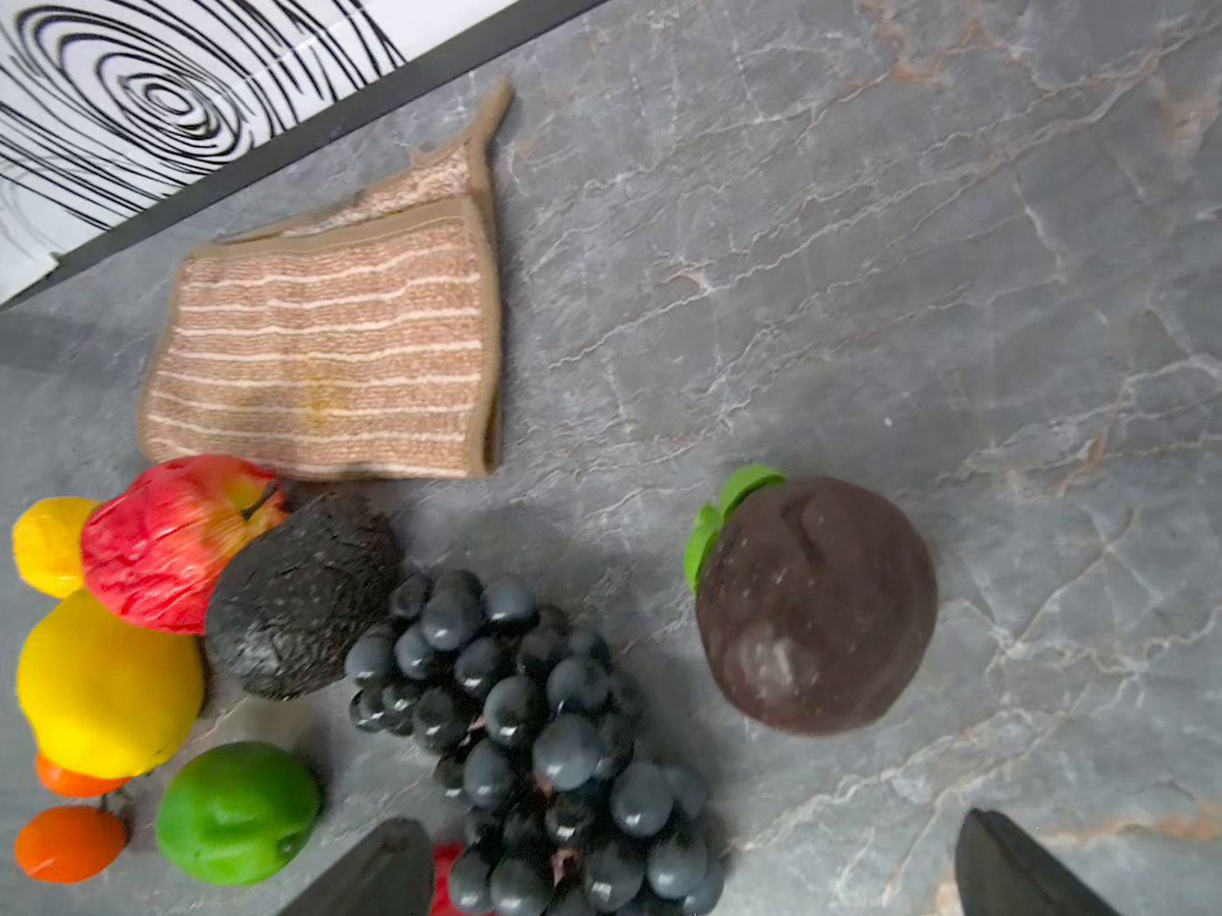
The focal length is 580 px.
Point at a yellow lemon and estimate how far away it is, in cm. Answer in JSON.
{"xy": [48, 526], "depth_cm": 29.5}
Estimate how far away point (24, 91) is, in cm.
32.0
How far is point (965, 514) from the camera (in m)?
0.166
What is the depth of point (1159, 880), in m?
0.144
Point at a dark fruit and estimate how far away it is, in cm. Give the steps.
Position in the image: (643, 801)
Opposite edges: (617, 777), (664, 824)
Size in the image = √((664 − 617)² + (824 − 777)²) = 66 px
Actual size ≈ 1.8 cm
Depth = focal length × actual size / size in the image = 580 × 1.8 / 66 = 15.8 cm
